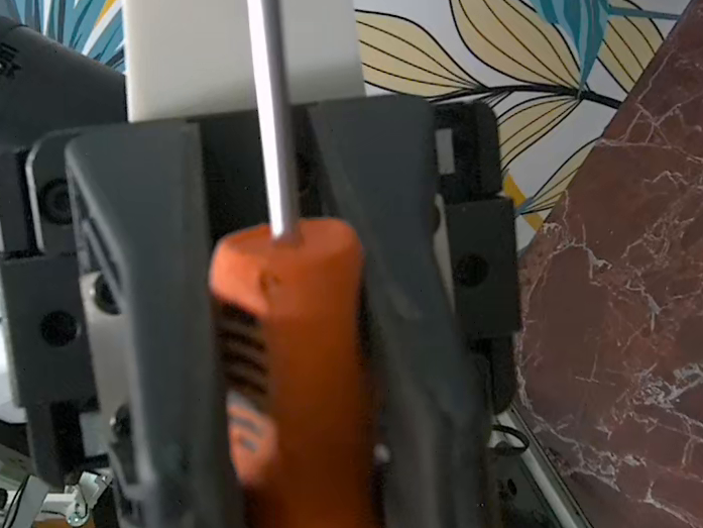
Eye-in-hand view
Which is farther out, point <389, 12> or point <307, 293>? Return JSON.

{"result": "point <389, 12>"}

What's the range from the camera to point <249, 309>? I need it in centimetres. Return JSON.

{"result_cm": 7.2}

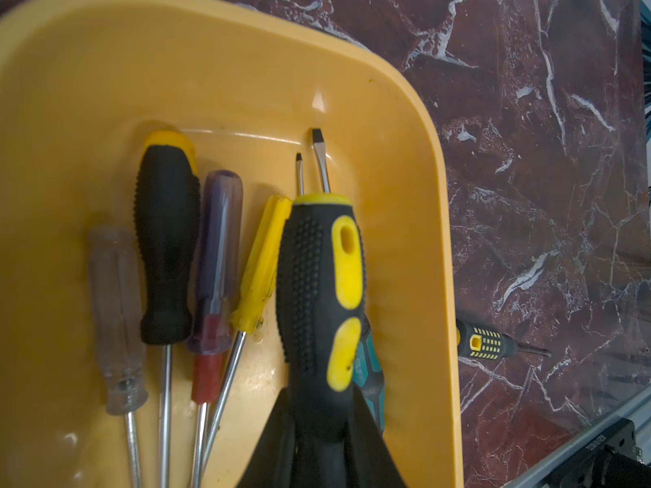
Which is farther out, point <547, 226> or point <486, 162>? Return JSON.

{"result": "point <547, 226>"}

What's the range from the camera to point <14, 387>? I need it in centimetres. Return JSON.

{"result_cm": 7.2}

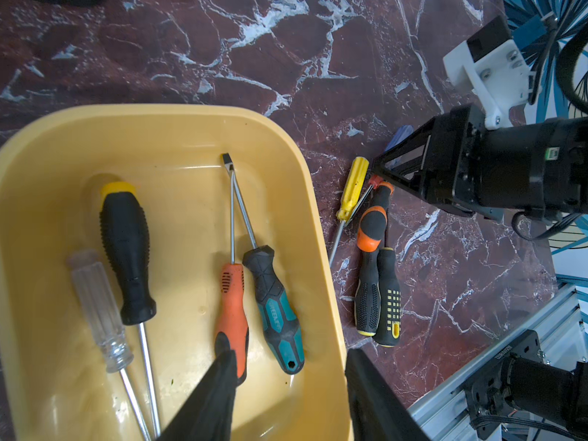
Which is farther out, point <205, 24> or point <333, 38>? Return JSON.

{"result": "point <333, 38>"}

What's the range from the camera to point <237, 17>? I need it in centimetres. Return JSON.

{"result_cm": 23.2}

